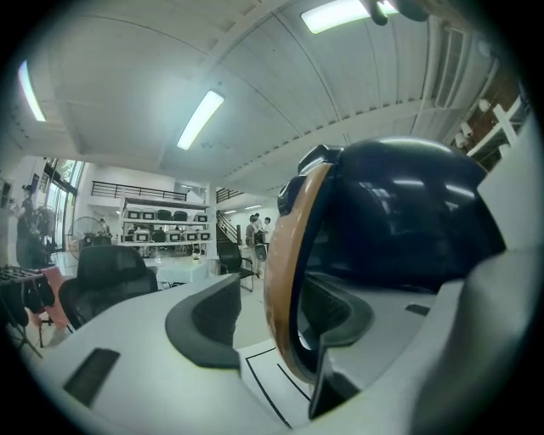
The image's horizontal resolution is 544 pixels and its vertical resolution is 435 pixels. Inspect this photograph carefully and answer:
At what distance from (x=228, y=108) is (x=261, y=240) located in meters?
2.940

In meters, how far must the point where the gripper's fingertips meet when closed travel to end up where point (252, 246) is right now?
3.368

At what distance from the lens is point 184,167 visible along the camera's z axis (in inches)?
110.36

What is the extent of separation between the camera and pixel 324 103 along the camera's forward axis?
141.6 cm

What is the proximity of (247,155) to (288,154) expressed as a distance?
90.9 centimetres

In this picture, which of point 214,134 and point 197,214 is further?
point 197,214

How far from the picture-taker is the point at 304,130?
2.019 m

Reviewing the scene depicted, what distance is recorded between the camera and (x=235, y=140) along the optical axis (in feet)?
7.159

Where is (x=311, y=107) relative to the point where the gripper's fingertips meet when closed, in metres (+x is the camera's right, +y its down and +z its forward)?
(0.589, -1.606, 1.406)

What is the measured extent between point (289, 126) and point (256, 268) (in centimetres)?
332.5

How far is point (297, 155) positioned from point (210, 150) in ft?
6.407

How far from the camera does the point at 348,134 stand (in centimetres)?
204.3

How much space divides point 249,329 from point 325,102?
3215mm

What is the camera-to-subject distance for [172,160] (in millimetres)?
2402

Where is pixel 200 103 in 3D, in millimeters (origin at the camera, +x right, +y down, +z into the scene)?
(-747, -1169, 1004)

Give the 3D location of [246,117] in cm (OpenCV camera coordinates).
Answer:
(-36.3, -146.4, 167.9)

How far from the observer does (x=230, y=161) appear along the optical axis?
113.10 inches

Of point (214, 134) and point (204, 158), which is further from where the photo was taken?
point (204, 158)

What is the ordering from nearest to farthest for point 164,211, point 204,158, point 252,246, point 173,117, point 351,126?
point 173,117 < point 351,126 < point 164,211 < point 204,158 < point 252,246

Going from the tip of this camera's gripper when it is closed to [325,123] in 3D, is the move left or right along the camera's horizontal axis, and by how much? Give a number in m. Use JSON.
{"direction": "right", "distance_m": 0.932}

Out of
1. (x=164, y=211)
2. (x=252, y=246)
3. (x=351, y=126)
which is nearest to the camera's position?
(x=351, y=126)

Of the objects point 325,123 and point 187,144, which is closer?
point 187,144

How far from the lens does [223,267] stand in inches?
82.24

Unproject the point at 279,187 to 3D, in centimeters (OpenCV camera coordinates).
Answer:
(33.2, -101.5, 493.7)

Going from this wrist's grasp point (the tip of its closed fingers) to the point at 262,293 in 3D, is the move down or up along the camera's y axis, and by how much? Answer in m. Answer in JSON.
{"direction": "down", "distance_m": 1.472}

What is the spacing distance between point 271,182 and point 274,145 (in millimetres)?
1995

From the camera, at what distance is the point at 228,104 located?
4.585 feet
